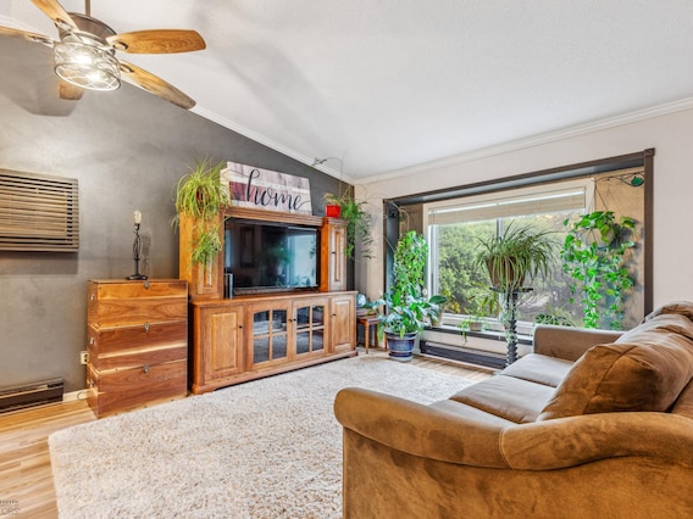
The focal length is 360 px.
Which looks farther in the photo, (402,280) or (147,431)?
(402,280)

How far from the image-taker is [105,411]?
262cm

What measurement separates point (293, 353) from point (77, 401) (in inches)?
73.8

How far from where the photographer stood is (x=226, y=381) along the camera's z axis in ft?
10.5

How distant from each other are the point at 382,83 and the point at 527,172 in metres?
1.70

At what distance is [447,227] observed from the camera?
445cm

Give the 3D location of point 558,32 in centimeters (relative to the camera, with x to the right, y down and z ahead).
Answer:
(127, -137, 220)

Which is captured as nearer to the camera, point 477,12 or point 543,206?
point 477,12

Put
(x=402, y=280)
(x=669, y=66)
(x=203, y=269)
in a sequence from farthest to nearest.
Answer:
1. (x=402, y=280)
2. (x=203, y=269)
3. (x=669, y=66)

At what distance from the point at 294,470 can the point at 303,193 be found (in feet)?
10.4

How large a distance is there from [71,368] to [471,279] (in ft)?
13.2

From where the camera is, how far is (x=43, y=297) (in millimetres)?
2853

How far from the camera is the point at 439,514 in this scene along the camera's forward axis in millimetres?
1075

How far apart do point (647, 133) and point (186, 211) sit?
386 cm

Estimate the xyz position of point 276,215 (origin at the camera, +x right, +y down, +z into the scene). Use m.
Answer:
(-0.74, -0.47, 3.76)

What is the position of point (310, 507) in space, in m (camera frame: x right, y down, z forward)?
(-0.17, 1.14, 1.66)

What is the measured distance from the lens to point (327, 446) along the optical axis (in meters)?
2.22

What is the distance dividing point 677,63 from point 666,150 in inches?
27.7

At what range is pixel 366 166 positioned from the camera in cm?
461

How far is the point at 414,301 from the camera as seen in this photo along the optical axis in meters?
4.28

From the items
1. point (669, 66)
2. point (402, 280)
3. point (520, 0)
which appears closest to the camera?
point (520, 0)

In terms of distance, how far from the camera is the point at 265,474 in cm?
191

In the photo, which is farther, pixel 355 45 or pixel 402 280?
pixel 402 280
